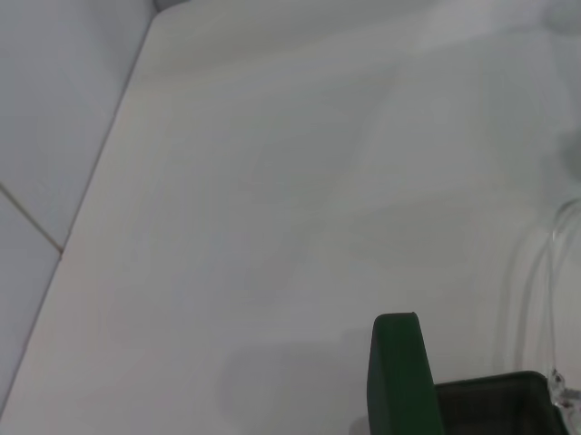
Prompt: Estimate the camera's range to the spot at (234, 351). [cm] Just the number.
Response: 38

Prompt: Work out how far the spot at (248, 24) is from the camera's viewpoint. [cm] Just the number.
Response: 65

Prompt: How far off is the spot at (248, 24) from the spot at (301, 350) (cm)? Just the number.
Response: 43

Prompt: Find the depth of the spot at (301, 350). [cm] Just the number.
Response: 36

Prompt: Does the spot at (464, 119) sit beyond the 30 cm mark from the camera? Return a boolean.
Response: true

Prompt: How far away does the spot at (209, 273) sit from the point where this was shot (cm)? Just the number.
Response: 43

Prompt: Looking at this photo, what's the depth of the spot at (185, 375) (cm)? Just the number.
Response: 38

Prompt: What's the depth to the spot at (339, 102) (cm)? Just the number.
Response: 51

